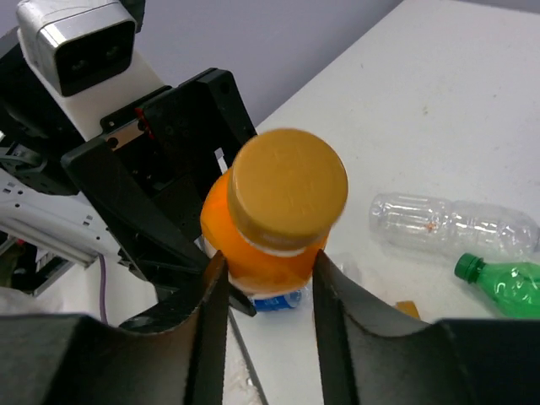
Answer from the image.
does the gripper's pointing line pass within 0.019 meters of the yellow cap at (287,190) No
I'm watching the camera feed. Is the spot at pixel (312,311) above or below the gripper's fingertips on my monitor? Below
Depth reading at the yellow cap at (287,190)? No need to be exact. About 0.12 meters
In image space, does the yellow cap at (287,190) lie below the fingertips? No
